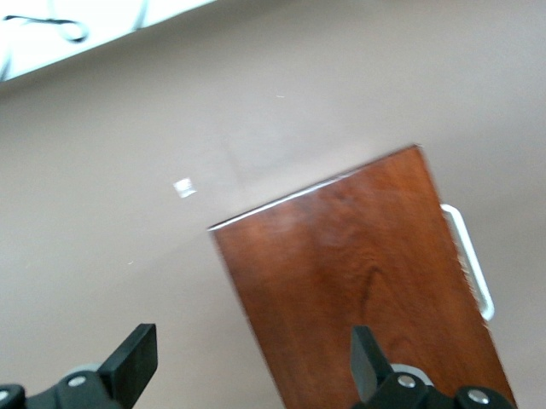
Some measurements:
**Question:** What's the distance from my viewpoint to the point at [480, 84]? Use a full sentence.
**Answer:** The camera is separated from the point at [480, 84] by 57.0 centimeters.

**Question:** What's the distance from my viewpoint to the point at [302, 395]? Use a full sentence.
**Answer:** The camera is separated from the point at [302, 395] by 38.4 centimeters.

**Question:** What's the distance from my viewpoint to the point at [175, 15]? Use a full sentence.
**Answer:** The camera is separated from the point at [175, 15] by 55.9 centimeters.

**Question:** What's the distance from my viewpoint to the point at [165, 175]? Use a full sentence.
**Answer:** The camera is separated from the point at [165, 175] by 57.8 centimeters.

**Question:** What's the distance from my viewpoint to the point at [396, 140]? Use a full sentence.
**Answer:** The camera is separated from the point at [396, 140] by 57.5 centimeters.

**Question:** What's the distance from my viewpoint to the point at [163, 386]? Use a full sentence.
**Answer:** The camera is separated from the point at [163, 386] by 59.7 centimeters.

